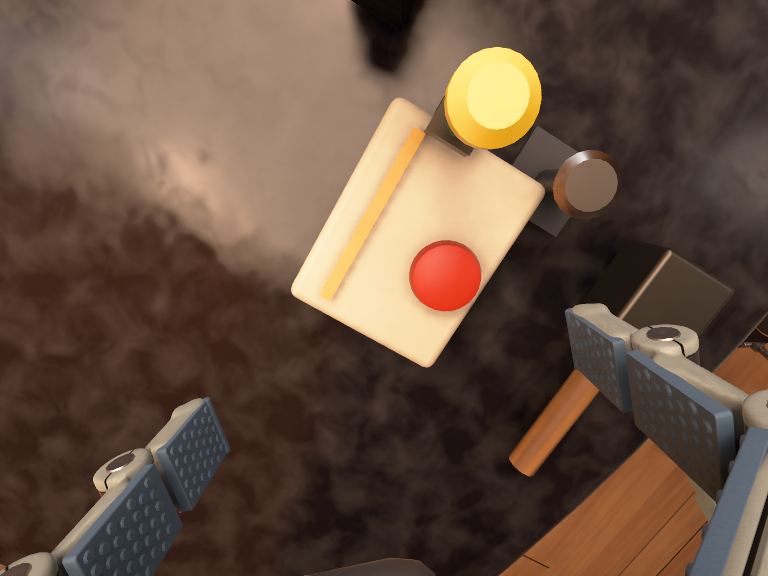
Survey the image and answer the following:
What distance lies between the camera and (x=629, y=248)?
39.3cm

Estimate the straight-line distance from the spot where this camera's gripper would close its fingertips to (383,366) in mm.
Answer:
276

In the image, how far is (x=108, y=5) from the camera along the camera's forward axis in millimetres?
361

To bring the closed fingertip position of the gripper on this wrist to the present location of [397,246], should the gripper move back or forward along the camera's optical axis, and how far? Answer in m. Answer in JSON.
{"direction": "forward", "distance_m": 0.181}

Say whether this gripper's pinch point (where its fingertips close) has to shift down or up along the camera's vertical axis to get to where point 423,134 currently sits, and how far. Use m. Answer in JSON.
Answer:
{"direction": "up", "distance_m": 0.150}

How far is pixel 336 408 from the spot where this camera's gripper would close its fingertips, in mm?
303

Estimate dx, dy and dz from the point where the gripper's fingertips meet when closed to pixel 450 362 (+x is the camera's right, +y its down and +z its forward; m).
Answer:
(0.065, 0.039, 0.271)

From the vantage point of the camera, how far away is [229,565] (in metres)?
0.506

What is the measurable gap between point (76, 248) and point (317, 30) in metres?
0.299

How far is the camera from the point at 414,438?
1.514ft

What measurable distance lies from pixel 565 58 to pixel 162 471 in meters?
0.407

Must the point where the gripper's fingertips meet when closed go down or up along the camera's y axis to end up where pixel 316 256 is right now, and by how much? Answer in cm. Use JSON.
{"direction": "up", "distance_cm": 6.2}

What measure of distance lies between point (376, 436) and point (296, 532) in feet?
0.504

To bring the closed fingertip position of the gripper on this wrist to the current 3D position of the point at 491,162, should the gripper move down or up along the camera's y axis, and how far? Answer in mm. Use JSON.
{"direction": "up", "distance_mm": 132}

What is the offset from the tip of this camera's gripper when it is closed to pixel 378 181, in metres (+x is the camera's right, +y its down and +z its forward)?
(-0.006, -0.118, 0.168)

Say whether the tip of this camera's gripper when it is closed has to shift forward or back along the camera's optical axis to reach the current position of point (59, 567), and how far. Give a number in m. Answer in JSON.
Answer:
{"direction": "back", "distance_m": 0.064}

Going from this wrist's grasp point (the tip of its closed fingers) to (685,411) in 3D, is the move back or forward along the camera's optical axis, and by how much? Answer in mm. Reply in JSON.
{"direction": "back", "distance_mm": 69}

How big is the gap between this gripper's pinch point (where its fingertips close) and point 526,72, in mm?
148

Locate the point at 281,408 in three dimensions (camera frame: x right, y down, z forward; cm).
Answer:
(-10.7, 12.5, 45.4)

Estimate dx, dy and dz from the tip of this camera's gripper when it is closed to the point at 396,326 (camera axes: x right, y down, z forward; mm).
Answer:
(8, -4, 198)
